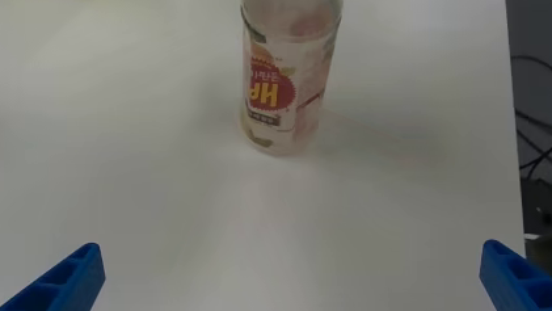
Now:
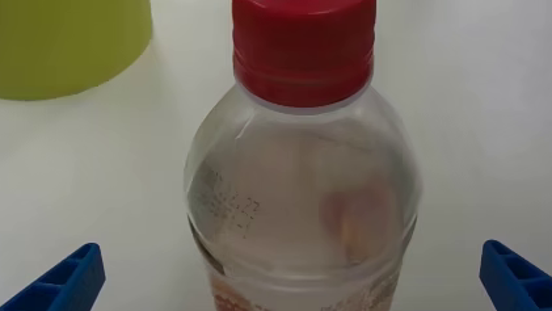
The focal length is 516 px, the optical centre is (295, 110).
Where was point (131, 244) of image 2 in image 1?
[167, 74]
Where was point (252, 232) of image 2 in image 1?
[279, 19]
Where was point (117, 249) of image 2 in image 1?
[158, 77]
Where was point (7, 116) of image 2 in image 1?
[50, 1]
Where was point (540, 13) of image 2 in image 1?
out of view
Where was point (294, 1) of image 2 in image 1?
out of view
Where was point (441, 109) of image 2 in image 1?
out of view
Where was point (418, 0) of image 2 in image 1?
out of view
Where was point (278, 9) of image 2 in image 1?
out of view
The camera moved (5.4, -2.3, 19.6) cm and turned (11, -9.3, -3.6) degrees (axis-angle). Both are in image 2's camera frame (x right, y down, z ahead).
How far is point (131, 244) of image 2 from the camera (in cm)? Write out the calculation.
Same point in image 1: (167, 74)
Lens distortion: small
Corrected for the turn = (167, 74) rotated by (-11, 9.3, 3.6) degrees = (252, 168)
Disparity in x = 252 - 131 = 121 px
Pixels from centre = 252 - 295 = -43 px
Depth = (focal length * move right - pixels from centre * move ahead) / disparity = (516 * 5.4 - (-43) * 19.6) / 121 = (2786.4 - (-842.8)) / 121 = 3629.2 / 121 = 30.0 cm
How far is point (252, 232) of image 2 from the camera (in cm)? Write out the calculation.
Same point in image 1: (279, 19)
Lens distortion: small
Corrected for the turn = (279, 19) rotated by (-11, 9.3, 3.6) degrees = (366, 121)
Disparity in x = 366 - 252 = 114 px
Pixels from centre = 366 - 295 = 71 px
Depth = (focal length * move right - pixels from centre * move ahead) / disparity = (516 * 5.4 - 71 * 19.6) / 114 = (2786.4 - 1391.6) / 114 = 1394.8 / 114 = 12.2 cm
